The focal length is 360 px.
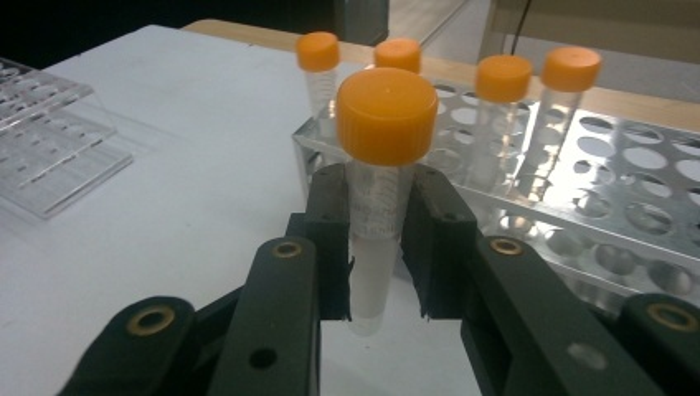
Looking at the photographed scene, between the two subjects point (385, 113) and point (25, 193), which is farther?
point (25, 193)

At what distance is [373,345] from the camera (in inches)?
7.64

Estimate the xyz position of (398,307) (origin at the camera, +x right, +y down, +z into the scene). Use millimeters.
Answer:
(29, 63, 209)

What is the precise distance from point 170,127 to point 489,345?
36.0 centimetres

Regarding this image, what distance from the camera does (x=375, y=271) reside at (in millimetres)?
104

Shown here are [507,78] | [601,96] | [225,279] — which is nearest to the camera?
[507,78]

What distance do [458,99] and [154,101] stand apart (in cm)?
32.8

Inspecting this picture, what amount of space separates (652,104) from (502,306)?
1.507 feet

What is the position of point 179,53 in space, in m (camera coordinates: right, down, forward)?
(-0.227, -0.195, 0.477)

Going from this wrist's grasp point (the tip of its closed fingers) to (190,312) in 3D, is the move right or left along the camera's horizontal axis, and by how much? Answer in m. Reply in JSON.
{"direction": "left", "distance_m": 0.036}

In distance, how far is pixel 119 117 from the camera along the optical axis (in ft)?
1.202

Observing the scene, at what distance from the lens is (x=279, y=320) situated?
5.6 cm

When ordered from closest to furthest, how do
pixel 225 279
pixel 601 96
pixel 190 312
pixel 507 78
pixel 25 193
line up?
pixel 190 312, pixel 507 78, pixel 225 279, pixel 25 193, pixel 601 96

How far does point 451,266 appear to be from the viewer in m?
0.078

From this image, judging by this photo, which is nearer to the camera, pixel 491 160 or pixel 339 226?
pixel 339 226

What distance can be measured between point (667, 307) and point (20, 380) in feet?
0.889

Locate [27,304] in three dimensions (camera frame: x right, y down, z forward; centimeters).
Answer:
(-19.8, 6.5, 21.9)

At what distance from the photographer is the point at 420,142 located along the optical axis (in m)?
0.066

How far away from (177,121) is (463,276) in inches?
14.06

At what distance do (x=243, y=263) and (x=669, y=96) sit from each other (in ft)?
6.883

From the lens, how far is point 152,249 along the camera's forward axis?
24.6 centimetres

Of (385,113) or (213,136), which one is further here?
(213,136)

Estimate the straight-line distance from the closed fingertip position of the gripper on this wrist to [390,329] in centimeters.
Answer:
11.0

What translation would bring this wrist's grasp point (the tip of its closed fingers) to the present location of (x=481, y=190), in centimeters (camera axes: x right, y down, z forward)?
(5.5, -1.2, 6.0)

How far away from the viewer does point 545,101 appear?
15.8cm

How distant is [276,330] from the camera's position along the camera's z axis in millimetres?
54

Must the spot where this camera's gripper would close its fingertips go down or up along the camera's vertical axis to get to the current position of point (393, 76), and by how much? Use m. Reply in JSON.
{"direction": "up", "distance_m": 0.032}
